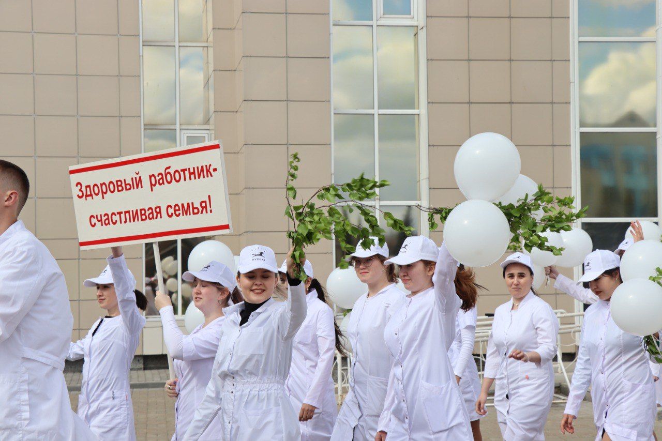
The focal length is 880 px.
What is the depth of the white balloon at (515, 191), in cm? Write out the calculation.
Endpoints: (528, 177), (504, 204)
True size ≈ 21.4 cm
Size in the image = √((528 − 504)² + (204 − 177)²) = 36 px
Depth = focal length × true size ÷ size in the image = 880 × 21.4 ÷ 36 = 523.1 cm
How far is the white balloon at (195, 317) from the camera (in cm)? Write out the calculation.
Endpoints: (185, 328), (203, 313)
True size ≈ 19.9 cm
Size in the image = √((203 − 185)² + (328 − 313)²) = 23 px
Depth = focal length × true size ÷ size in the image = 880 × 19.9 ÷ 23 = 761.4 cm
